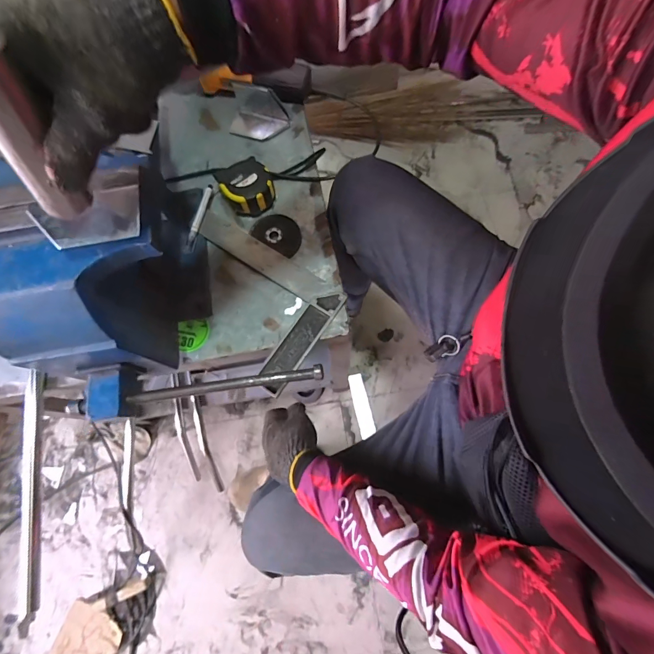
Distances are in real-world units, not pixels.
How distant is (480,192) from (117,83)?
123.2 cm

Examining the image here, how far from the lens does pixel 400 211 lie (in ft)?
1.64

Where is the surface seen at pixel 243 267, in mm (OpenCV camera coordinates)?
(-135, -97, 587)

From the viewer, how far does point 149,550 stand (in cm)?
94.5

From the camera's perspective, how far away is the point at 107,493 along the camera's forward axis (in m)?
0.99

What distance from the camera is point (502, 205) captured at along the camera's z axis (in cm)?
122.3

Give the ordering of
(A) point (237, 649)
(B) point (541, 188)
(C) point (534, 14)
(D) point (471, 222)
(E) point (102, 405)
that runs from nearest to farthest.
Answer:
1. (C) point (534, 14)
2. (E) point (102, 405)
3. (D) point (471, 222)
4. (A) point (237, 649)
5. (B) point (541, 188)

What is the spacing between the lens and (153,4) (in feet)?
0.71

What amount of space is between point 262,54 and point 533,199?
1232 millimetres

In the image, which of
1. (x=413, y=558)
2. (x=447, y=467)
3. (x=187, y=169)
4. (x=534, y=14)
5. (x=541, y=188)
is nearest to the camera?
(x=534, y=14)

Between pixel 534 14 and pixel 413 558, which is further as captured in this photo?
pixel 413 558

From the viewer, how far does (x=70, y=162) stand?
0.24 meters

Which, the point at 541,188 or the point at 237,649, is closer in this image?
the point at 237,649

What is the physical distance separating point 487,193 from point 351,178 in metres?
0.93

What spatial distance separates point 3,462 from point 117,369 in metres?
0.95

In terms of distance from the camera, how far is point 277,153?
654mm

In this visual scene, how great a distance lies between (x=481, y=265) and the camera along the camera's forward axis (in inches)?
19.82

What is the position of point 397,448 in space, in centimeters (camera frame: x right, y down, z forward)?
(10.1, 17.4, 52.3)

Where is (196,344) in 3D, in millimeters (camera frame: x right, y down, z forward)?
(-199, 27, 554)

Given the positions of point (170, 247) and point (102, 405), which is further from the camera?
point (170, 247)

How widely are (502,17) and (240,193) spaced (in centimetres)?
42.2

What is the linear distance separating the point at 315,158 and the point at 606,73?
0.49 m

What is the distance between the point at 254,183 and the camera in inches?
23.01
